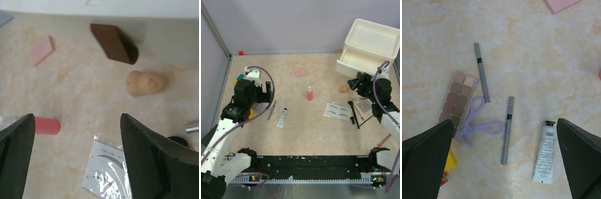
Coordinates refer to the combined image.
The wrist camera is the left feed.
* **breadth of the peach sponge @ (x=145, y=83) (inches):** 1.3
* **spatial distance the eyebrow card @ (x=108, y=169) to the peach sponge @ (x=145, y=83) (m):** 0.151
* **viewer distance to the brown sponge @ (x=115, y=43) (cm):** 12.0
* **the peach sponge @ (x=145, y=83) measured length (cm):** 5.8
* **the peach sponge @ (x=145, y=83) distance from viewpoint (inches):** 11.0
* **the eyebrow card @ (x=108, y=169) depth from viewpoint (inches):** 12.6
